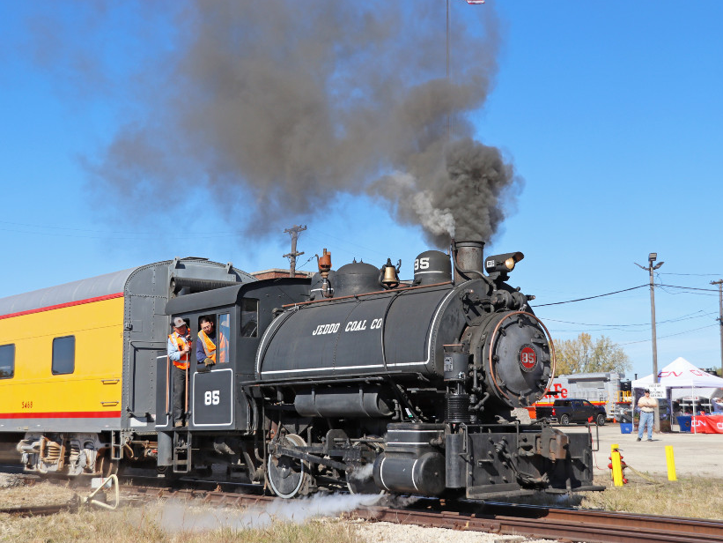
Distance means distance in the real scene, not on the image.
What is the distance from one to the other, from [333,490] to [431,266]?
3.38 m

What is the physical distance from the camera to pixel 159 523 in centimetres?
922

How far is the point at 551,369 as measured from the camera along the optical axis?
32.8ft

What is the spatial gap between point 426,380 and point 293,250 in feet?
94.9

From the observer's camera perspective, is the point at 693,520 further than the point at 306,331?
No

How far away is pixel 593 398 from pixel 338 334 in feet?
133

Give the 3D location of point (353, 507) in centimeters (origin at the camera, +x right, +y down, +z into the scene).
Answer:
(-10, 297, 1012)

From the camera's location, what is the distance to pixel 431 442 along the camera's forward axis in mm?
9064

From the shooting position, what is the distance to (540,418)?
1035 centimetres

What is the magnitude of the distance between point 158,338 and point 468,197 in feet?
19.8

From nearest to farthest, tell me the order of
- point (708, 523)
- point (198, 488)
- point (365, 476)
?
1. point (708, 523)
2. point (365, 476)
3. point (198, 488)

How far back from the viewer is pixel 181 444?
1256cm

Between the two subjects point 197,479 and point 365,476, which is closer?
point 365,476

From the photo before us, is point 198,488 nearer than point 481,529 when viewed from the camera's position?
No

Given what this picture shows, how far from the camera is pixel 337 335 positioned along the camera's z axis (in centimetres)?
1051

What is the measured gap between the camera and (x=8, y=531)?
927cm

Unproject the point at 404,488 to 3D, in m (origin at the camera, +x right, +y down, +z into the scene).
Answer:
(0.48, 2.43, 8.98)

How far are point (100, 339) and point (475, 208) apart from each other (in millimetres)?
6938

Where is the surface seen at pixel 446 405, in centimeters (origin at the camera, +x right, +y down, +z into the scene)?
(100, 158, 940)

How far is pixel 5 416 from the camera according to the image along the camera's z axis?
52.9 ft

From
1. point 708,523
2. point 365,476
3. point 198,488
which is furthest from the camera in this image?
point 198,488

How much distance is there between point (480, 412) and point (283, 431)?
3162 mm

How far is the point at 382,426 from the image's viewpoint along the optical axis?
10.3m
